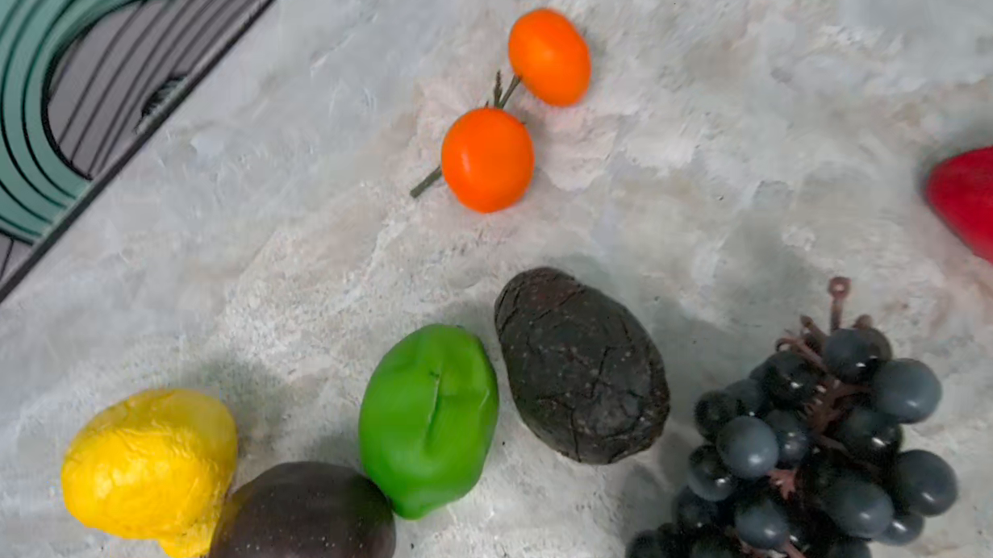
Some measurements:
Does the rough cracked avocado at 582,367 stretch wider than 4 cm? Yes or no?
Yes
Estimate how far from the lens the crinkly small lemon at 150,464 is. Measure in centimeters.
18.3 cm
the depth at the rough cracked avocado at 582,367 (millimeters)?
186 mm
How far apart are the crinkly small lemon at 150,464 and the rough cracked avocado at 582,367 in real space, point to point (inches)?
5.9 in
